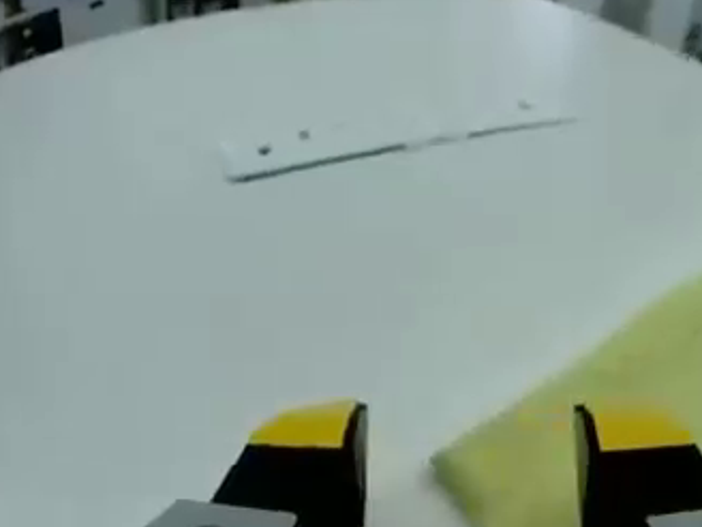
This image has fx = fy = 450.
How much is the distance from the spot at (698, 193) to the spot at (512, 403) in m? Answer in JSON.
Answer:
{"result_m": 0.243}
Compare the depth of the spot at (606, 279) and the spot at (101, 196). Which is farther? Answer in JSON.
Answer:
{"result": "spot at (101, 196)"}
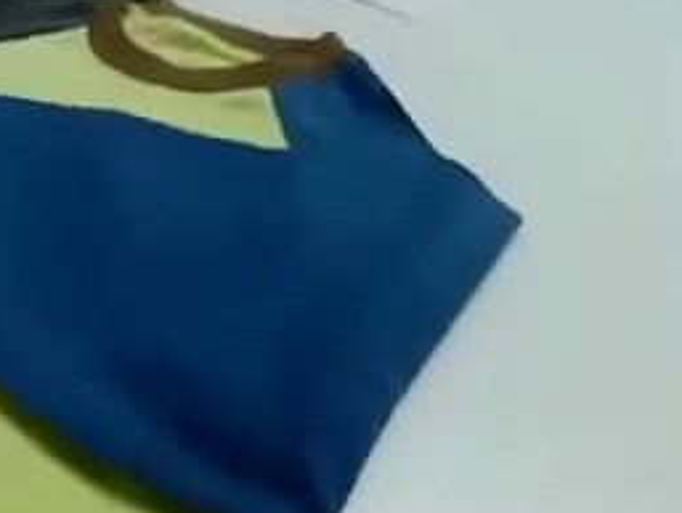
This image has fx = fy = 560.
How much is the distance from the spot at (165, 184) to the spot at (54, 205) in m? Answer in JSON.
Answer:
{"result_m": 0.039}
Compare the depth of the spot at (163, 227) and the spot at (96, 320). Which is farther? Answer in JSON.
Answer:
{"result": "spot at (163, 227)"}
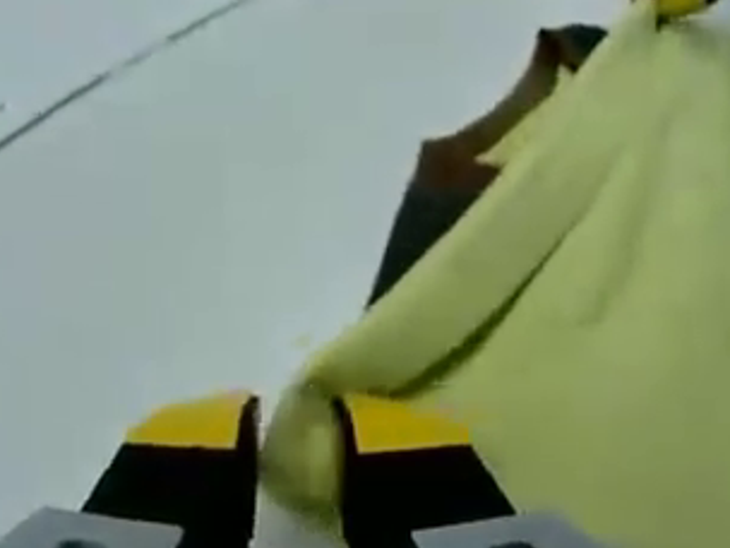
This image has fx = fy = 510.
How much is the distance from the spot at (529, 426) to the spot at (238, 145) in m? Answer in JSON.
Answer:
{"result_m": 0.175}
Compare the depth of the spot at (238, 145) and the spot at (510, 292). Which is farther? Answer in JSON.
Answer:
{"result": "spot at (238, 145)"}
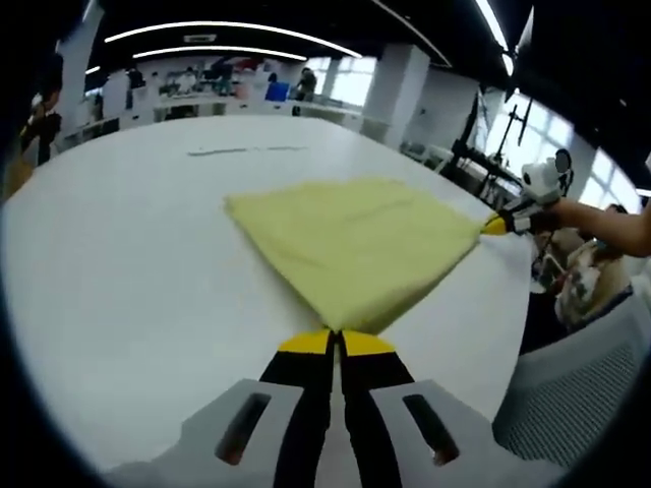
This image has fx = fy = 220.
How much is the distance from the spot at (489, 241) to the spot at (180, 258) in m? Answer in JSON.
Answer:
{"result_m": 0.482}
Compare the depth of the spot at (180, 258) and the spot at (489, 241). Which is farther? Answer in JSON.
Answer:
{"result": "spot at (489, 241)"}
